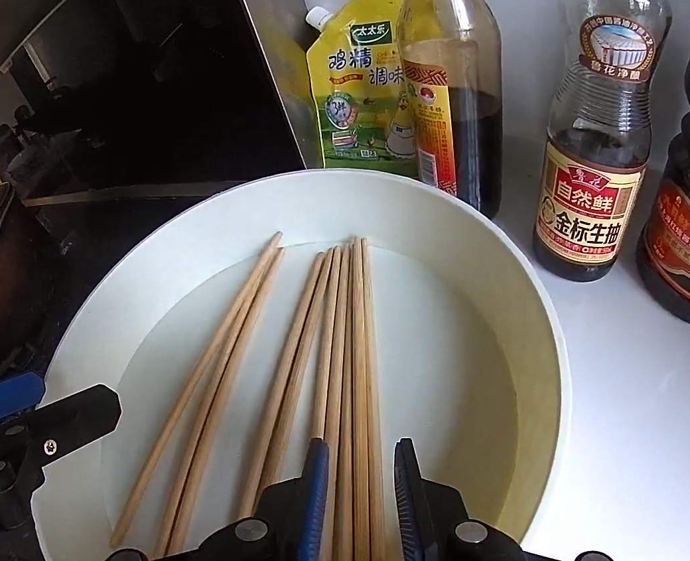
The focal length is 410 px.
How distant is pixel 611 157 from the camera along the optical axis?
0.181 metres

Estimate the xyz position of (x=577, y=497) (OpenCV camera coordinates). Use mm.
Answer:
(124, 109, 167)

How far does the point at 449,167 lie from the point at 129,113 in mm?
363

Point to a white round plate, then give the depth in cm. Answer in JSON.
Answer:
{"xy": [547, 372], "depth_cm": 15.1}

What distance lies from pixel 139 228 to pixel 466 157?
1.219ft

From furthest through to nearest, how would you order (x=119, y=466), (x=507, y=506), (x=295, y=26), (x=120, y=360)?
(x=295, y=26), (x=120, y=360), (x=119, y=466), (x=507, y=506)

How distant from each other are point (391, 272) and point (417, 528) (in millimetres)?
198

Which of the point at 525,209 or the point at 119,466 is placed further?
the point at 525,209

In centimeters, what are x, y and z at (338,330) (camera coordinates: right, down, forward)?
(-0.4, 2.9, 23.6)

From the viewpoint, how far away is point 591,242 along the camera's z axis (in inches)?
8.80

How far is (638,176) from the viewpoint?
7.26 inches

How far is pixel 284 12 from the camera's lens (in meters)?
0.295

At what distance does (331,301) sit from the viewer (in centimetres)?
25.2

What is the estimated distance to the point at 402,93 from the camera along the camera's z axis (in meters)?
0.323

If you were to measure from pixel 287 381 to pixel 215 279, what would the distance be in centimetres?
11.5

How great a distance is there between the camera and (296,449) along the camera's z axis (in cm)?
19.7

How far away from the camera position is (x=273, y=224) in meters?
0.289

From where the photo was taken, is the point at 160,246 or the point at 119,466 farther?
the point at 160,246
